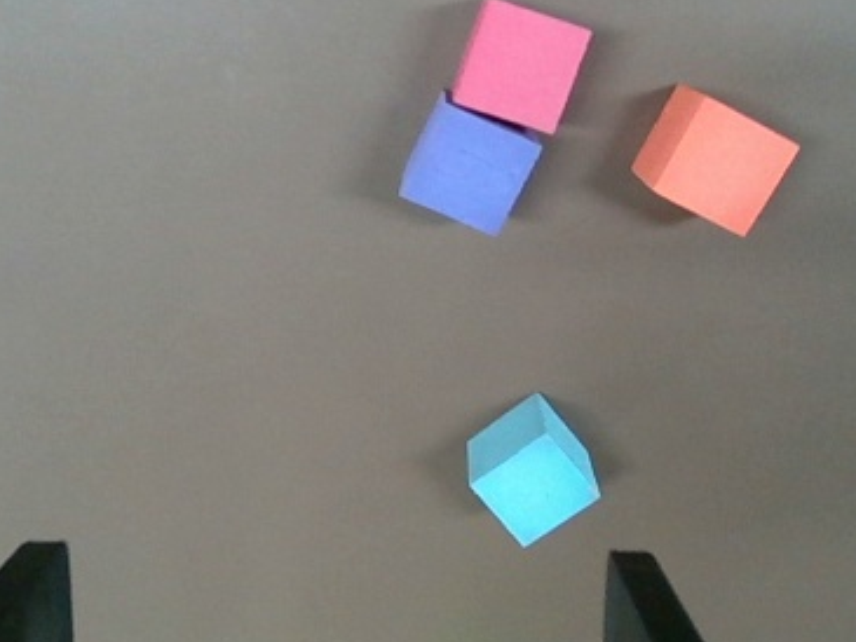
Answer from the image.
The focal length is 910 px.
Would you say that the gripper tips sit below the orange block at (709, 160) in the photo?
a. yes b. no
a
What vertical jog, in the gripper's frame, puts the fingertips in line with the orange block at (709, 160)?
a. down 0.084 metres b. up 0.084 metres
b
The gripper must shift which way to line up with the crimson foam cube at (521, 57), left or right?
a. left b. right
b
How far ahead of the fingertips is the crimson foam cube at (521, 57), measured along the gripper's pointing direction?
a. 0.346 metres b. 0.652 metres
a
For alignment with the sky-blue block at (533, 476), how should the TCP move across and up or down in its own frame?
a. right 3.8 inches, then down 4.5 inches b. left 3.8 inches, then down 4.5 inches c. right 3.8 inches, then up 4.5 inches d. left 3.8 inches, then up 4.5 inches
a
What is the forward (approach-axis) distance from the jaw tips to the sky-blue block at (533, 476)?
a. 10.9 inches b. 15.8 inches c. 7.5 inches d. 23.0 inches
b
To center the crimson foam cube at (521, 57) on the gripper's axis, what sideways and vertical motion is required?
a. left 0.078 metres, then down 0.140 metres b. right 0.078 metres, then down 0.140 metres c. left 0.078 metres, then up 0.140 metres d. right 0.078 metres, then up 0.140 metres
d
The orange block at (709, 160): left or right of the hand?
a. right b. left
a
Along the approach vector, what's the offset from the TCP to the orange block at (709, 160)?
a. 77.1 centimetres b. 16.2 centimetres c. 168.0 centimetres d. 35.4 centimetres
d
